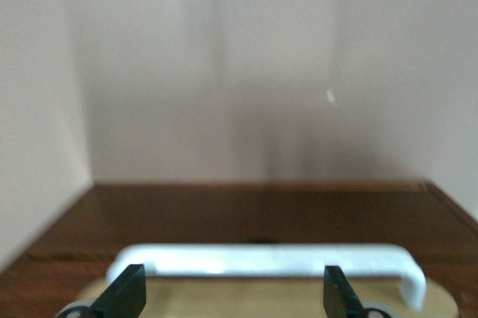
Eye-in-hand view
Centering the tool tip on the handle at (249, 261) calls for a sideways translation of 8 mm right.
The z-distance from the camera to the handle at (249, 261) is 162 mm.
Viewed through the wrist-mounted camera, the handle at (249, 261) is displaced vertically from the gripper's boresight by 12 mm up.
